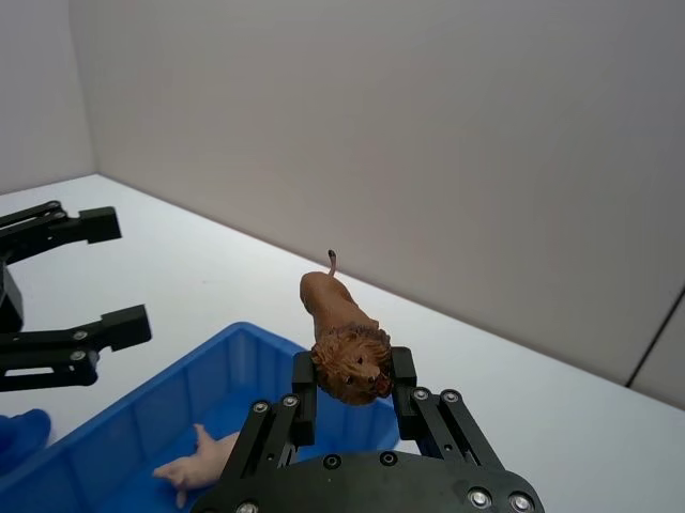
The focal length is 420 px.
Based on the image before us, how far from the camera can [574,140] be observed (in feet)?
1.33

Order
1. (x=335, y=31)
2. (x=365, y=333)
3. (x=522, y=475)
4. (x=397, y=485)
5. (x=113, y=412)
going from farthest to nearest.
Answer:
(x=335, y=31), (x=522, y=475), (x=113, y=412), (x=365, y=333), (x=397, y=485)

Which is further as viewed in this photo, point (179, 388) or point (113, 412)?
point (179, 388)

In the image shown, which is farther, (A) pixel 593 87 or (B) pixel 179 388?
(A) pixel 593 87

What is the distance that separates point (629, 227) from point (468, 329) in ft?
0.68

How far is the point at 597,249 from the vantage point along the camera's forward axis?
431 mm

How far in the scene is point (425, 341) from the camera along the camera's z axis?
1.634 ft

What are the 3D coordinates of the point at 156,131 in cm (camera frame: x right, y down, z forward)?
(-31.2, -21.3, 71.1)

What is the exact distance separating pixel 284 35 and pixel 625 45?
1.207 ft

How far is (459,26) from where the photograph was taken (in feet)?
1.39

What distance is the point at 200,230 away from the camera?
2.229 ft

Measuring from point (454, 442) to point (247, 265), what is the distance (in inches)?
20.06

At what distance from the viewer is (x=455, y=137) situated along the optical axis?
18.33 inches

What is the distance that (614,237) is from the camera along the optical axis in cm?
41.9

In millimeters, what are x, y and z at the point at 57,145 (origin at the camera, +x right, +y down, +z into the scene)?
(-519, -204, 765)

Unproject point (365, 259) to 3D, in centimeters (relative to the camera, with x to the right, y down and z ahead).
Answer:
(3.5, 0.3, 59.1)

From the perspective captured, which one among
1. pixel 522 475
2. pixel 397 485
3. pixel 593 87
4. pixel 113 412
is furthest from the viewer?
pixel 593 87

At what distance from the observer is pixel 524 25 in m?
0.39

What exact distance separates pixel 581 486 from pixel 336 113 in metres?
0.46

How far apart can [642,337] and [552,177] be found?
19.4 centimetres

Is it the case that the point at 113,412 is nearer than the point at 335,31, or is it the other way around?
the point at 113,412

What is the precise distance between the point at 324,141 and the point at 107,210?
1.169 feet

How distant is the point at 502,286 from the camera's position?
502 millimetres
